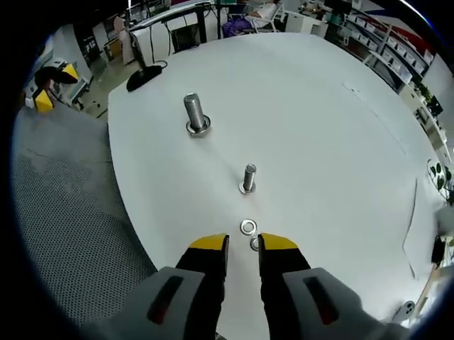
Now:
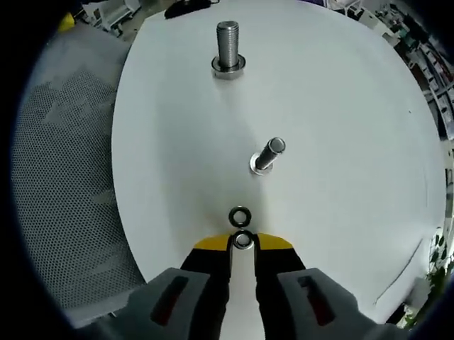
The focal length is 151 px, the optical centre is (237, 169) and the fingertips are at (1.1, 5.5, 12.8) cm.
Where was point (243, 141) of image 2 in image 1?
[228, 175]
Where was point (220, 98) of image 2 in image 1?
[200, 150]
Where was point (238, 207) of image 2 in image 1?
[245, 221]
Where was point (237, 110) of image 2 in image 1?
[217, 156]
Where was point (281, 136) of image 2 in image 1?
[253, 162]
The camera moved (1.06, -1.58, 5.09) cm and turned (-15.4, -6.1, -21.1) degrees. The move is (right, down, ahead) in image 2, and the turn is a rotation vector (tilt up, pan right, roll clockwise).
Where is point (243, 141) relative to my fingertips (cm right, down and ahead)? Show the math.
Same point in image 1: (228, 175)
Lens distortion: small
Without the rotation = (228, 175) rotated by (15.4, 6.1, 21.1) degrees = (250, 134)
Shift in x = 250 − 243 = 7 px, too small to triangulate
Depth ≈ 13.5 cm
Right of the camera = (x − centre x) × depth / focal length = (243 − 237) × 13.5 / 151 = 0.5 cm
Down from the camera = (y − centre y) × depth / focal length = (141 − 169) × 13.5 / 151 = -2.5 cm
From the fingertips = (right, down, depth) − fingertips = (0.5, -2.5, 13.5) − (1.1, 5.5, 12.8) = (-0.6, -8.0, 0.7) cm
Is that point where the fingertips would close? no
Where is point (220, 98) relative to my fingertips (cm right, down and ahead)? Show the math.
Same point in image 1: (200, 150)
Lens distortion: too large to triangulate
Depth ≈ 14.1 cm
Right of the camera ≈ -1.7 cm
Down from the camera ≈ -7.2 cm
From the fingertips = (right, down, depth) − fingertips = (-1.7, -7.2, 14.1) − (1.1, 5.5, 12.8) = (-2.8, -12.7, 1.3) cm
Is that point where the fingertips would close? no
